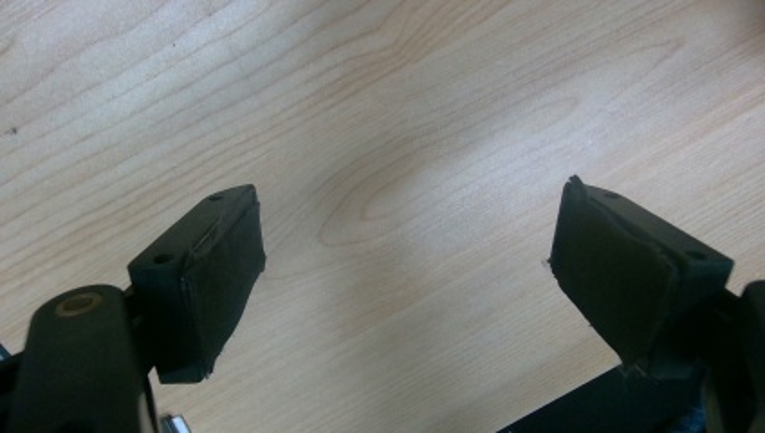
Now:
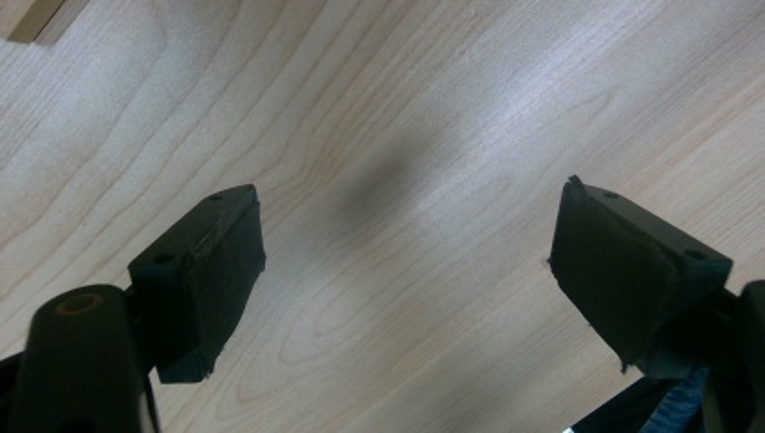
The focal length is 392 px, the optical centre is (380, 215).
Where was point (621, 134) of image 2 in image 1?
[681, 83]
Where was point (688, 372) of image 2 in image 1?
on the gripper
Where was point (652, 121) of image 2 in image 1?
[709, 78]
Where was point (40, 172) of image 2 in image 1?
out of view
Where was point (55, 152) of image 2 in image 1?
out of view
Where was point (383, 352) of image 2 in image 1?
[422, 254]
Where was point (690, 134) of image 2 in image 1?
[740, 98]
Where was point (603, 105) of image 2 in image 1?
[670, 51]
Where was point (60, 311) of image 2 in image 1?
on the gripper
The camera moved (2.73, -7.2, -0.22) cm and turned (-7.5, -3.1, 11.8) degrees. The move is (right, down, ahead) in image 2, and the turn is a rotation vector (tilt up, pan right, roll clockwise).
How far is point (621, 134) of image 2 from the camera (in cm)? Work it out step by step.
Match in image 1: (681, 83)
Lens distortion: small
Without the rotation = (681, 83) rotated by (7.5, 3.1, -11.8) degrees = (695, -54)
Parallax in y = -54 − 134 = -188 px
Pixels from centre = -54 − 215 = -269 px
Depth = (focal length × move down − pixels from centre × move ahead) / parallax = (392 × (-7.2) − (-269) × (-0.22)) / (-188) = (-2822.4 − 59.18) / (-188) = -2881.58 / (-188) = 15.3 cm
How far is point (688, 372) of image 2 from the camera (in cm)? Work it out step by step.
Match in image 1: it moves with the camera, so can't triangulate
Depth ≈ 7.2 cm
